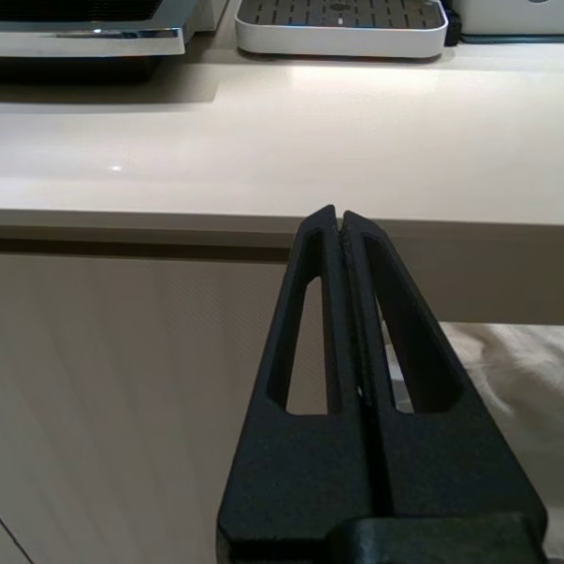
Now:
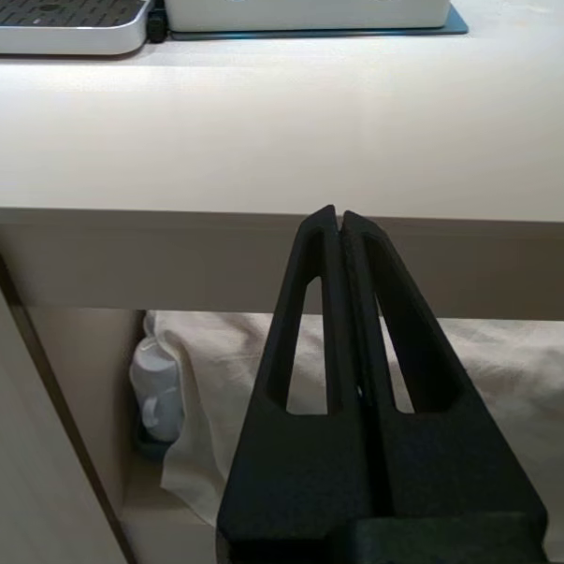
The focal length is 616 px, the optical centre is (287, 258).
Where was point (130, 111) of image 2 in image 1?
[484, 118]
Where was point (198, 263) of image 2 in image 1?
out of view
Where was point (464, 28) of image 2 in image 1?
out of view
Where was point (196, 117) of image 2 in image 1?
[558, 125]
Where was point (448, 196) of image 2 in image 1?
out of view
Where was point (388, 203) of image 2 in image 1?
out of view
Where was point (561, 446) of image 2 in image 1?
out of view
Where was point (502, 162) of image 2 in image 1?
out of view
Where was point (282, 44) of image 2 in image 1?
out of view
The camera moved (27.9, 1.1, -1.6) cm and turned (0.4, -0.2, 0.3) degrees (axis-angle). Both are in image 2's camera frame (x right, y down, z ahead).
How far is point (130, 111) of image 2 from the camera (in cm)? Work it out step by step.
Match in image 1: (484, 118)
Lens distortion: small
Corrected for the turn = (484, 118) rotated by (-0.4, 0.2, -0.3) degrees = (485, 121)
Parallax in x = 485 − 130 = 355 px
Pixels from centre = 485 − 287 = 198 px
Depth = (focal length × move right − pixels from centre × move ahead) ÷ parallax = (616 × 27.9 − 198 × (-1.6)) ÷ 355 = (17186.4 − (-316.8)) ÷ 355 = 17503.2 ÷ 355 = 49.3 cm
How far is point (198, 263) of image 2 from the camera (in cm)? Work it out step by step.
Match in image 1: out of view, so can't triangulate
Depth by eye ≈ 42.4 cm
